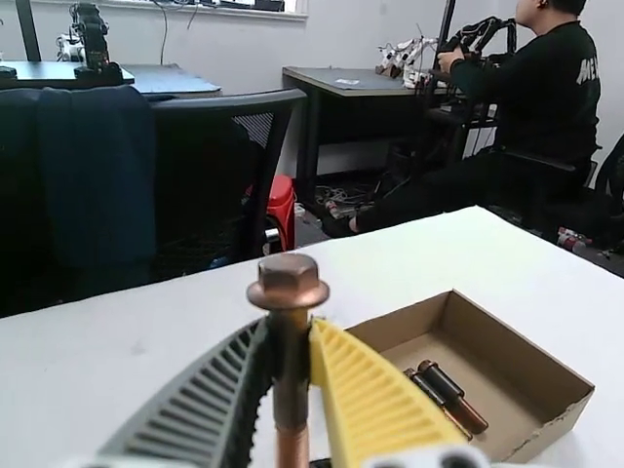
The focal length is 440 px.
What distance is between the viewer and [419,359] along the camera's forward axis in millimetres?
523

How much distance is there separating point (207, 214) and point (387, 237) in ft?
1.177

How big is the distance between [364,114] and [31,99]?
219.8 cm

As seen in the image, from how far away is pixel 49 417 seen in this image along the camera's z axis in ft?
1.357

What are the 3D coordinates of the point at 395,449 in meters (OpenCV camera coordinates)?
(0.014, 0.036, 0.074)

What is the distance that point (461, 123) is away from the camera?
72.57 inches

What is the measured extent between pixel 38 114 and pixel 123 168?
0.388ft

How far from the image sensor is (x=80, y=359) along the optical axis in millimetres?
481

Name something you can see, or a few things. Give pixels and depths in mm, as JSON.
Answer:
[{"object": "box", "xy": [507, 351], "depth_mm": 493}]

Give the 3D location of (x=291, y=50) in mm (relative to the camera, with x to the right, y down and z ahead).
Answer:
(-128, -1036, 2465)

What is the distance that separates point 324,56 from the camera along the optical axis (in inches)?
101.41

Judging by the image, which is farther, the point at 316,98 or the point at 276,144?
the point at 316,98

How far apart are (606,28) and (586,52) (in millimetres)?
1248

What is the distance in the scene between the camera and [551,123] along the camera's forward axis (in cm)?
150.3

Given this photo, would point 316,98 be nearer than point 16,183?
No

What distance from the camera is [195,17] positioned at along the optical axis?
7.083 ft

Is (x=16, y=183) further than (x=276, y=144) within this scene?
No

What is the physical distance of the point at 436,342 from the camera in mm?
545
